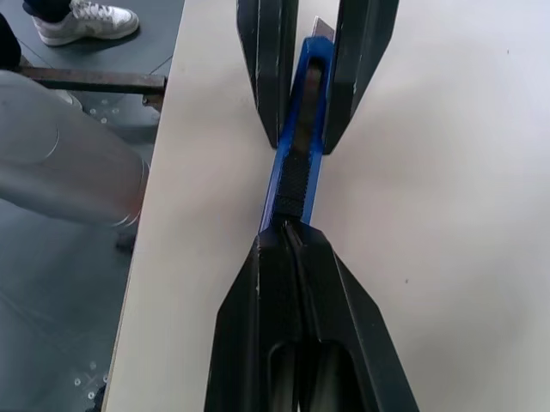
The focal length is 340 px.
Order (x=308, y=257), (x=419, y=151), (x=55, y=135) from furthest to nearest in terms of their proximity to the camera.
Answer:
1. (x=55, y=135)
2. (x=419, y=151)
3. (x=308, y=257)

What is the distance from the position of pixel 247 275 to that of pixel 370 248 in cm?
5.6

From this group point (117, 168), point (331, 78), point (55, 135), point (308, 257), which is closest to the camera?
point (308, 257)

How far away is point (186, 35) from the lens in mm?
134

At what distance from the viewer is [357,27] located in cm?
8.6

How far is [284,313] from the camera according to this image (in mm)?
60

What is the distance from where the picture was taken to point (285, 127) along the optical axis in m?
0.11

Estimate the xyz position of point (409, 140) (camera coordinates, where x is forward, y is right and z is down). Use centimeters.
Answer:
(12.4, 5.1, -2.4)

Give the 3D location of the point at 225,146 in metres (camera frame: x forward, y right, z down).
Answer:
(0.119, -0.015, -0.021)

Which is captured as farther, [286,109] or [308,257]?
[286,109]

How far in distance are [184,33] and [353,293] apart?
0.393 feet

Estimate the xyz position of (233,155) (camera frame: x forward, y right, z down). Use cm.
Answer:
(11.7, -1.3, -1.7)

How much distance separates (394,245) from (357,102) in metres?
0.05

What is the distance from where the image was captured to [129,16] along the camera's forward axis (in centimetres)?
90.5

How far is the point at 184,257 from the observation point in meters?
0.11

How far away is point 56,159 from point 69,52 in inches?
33.77

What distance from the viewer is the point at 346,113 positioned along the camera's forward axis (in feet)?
0.33

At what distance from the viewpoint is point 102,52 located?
0.93 meters

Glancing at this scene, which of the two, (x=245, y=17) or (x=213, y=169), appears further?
(x=213, y=169)

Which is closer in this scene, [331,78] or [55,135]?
[331,78]

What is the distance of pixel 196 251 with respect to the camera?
0.360 ft

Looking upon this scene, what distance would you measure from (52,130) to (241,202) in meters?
0.22

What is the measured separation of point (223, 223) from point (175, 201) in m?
0.02
